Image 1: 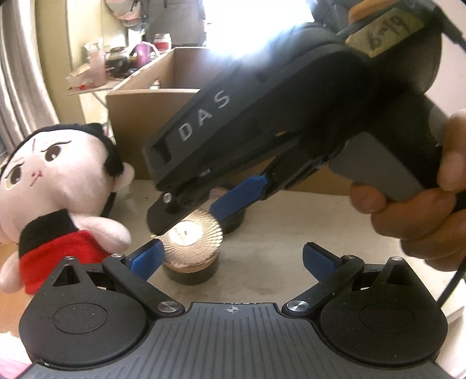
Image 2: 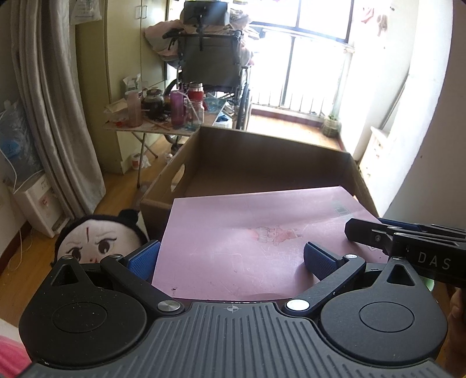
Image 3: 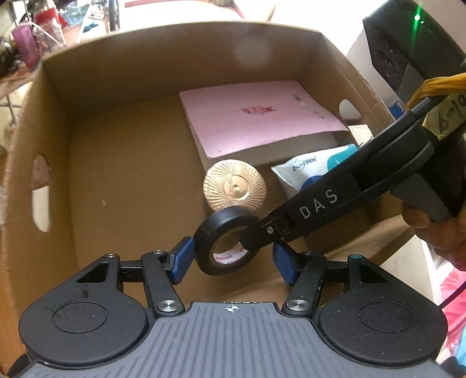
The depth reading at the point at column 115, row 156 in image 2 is 125.6 cm.
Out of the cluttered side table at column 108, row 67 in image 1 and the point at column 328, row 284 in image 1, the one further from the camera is the cluttered side table at column 108, row 67 in image 1.
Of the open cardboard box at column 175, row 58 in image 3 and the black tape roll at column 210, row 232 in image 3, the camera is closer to the black tape roll.
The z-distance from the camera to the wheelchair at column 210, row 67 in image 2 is 127.3 cm.
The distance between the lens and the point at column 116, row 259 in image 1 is 9.0 cm.
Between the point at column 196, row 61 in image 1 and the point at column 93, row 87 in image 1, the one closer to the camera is the point at column 196, row 61 in image 1.
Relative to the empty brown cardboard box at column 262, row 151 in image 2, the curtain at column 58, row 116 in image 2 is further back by 21.3 cm.
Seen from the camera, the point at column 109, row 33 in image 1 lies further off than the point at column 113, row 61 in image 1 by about 19.7 cm.
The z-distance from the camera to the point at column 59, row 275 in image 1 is 6.7 cm.
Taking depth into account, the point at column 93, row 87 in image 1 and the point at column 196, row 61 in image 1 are 67.6 cm apart.
